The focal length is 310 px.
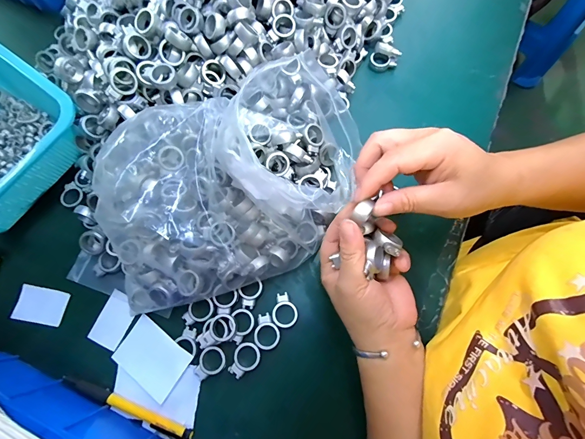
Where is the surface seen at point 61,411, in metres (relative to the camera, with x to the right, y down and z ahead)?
(-0.193, 0.160, 0.257)

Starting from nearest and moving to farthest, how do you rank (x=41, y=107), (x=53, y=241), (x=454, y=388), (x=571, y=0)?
(x=454, y=388) → (x=53, y=241) → (x=41, y=107) → (x=571, y=0)

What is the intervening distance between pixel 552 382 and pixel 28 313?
1.481ft

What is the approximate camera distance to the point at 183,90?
0.330 meters

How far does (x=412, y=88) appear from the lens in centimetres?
39.4

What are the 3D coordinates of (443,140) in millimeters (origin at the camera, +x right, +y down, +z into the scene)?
(109, -57, 223)

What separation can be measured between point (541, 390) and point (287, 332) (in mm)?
200

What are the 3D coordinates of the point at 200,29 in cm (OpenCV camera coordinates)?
(-9.9, -20.5, 33.2)

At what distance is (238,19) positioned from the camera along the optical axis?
320 millimetres

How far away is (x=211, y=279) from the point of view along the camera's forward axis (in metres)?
0.320

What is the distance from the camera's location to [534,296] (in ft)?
0.657

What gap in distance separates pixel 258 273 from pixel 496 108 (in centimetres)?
34.9

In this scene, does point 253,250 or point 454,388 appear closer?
point 454,388

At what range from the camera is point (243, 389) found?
11.59 inches

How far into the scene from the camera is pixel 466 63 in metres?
0.396

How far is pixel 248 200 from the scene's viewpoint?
0.313 meters

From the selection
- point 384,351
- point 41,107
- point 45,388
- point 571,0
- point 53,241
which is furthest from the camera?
point 571,0

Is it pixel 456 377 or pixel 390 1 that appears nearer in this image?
pixel 456 377

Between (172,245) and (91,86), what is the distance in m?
0.188

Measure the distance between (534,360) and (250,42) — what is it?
0.362 meters

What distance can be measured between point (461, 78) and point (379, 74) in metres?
0.104

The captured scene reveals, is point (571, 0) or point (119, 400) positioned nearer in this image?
point (119, 400)

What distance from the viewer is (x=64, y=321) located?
327 millimetres
